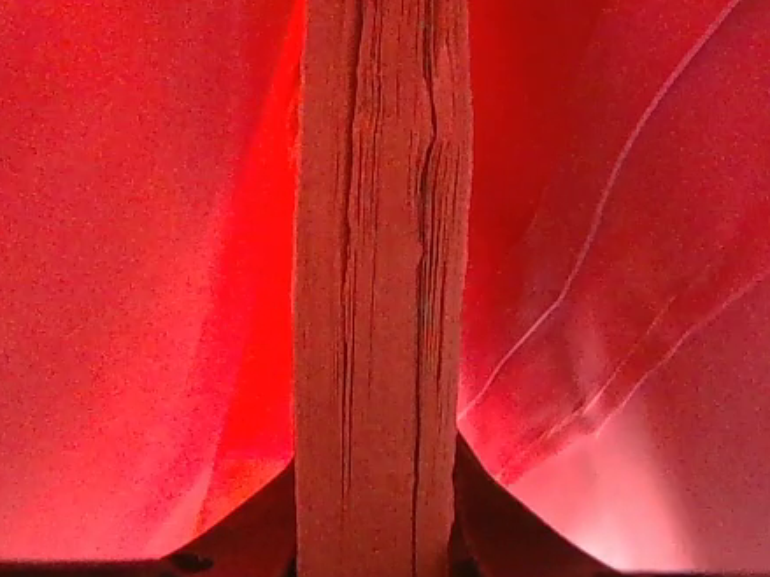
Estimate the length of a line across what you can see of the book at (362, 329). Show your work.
Real size ≈ 1.8 cm
Endpoints: (295, 327), (458, 332)
Size in pixels = sqrt((458 - 295)^2 + (332 - 327)^2) = 163 px
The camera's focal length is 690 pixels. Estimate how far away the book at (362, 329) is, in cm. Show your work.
Distance = focal length * real size / size in pixels = 690 * 1.8 / 163 = 7.6 cm
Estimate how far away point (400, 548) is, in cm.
7.8
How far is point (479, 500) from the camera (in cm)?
9.7
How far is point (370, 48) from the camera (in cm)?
7.2
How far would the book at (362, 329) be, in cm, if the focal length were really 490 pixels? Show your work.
Distance = focal length * real size / size in pixels = 490 * 1.8 / 163 = 5.4 cm
